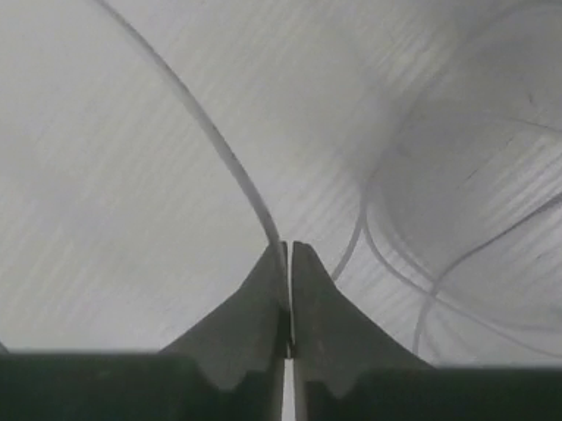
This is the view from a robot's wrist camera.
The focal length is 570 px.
Is the spot at (143, 100) in excess of 99mm from the lens? (yes/no) Answer: yes
Tell me if the spot at (528, 348) is nearer to the camera than 490mm. (yes/no) Answer: yes
Find the distance between the spot at (484, 343) and the camera. Reply in plain English. Answer: 206mm, roughly.
Depth of the spot at (405, 65) from the viewer? Reply in plain English. Answer: The depth is 189mm.
